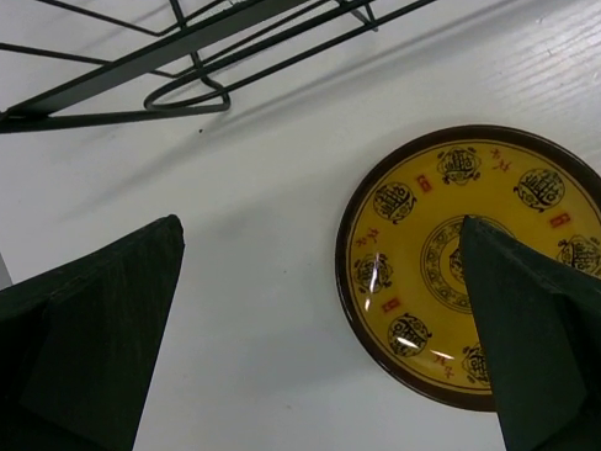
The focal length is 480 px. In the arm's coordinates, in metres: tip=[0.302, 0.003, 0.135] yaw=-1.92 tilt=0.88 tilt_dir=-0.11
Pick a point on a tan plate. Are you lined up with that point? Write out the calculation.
Tan plate: pixel (504, 175)
Spot straight below the gripper: (388, 197)
Gap right in the image: about 0.062 m
Gap up in the image: about 0.012 m
Image right, in the arm's axes = (cos(yaw), sin(yaw)) = (cos(-1.92), sin(-1.92)) = (-0.342, -0.940)
Image up, in the arm's axes = (-sin(yaw), cos(yaw)) = (0.940, -0.342)
Move = gap right * image right + gap up * image up = 0.062 * (-0.342, -0.940) + 0.012 * (0.940, -0.342) = (-0.010, -0.062) m
Goal = tip + move = (0.302, 0.003) + (-0.010, -0.062) = (0.292, -0.059) m
Distance to move = sqrt((-0.010)^2 + (-0.062)^2) = 0.063 m
Lined up (within 0.02 m)? 0.063 >= 0.02, so no
